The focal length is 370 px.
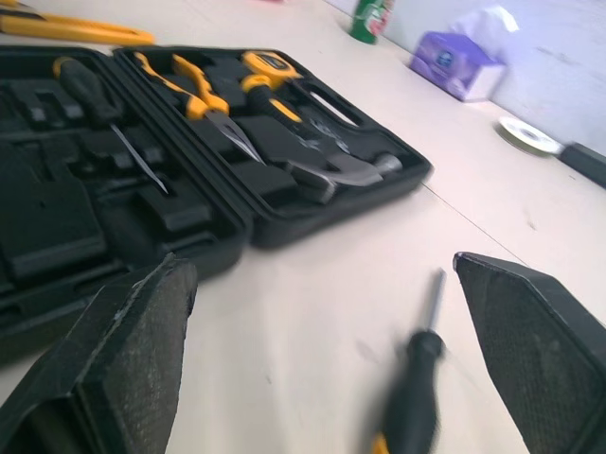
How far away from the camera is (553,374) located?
0.208 feet

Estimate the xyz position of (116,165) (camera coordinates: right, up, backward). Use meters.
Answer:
(-0.111, 0.037, -0.220)

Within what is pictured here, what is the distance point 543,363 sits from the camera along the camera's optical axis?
66 mm

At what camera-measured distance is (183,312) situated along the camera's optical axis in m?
0.09

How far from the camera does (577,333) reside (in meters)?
0.06

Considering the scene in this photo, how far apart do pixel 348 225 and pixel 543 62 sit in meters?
0.54

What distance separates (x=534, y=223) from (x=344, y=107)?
0.22 metres

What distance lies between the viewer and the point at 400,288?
23.8cm

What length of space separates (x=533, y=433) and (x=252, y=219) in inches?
6.48

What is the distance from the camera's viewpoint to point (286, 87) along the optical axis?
0.36m

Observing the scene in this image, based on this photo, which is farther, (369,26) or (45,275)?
(369,26)

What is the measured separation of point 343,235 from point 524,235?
0.19m

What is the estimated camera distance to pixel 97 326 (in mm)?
61

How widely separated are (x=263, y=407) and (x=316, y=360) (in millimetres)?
35

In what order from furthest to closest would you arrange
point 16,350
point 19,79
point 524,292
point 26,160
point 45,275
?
1. point 19,79
2. point 26,160
3. point 45,275
4. point 16,350
5. point 524,292

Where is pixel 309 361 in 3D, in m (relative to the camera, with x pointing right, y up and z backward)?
(0.002, -0.065, -0.181)

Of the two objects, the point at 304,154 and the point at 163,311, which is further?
the point at 304,154

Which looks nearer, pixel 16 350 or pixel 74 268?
pixel 16 350

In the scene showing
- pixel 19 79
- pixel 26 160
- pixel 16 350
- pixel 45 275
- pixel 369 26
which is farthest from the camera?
pixel 369 26

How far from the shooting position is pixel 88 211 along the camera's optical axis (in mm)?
184

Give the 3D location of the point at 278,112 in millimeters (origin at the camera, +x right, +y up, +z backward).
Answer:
(-21, 97, -309)

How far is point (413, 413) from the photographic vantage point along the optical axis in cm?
15.5

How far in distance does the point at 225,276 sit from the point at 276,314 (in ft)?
0.12
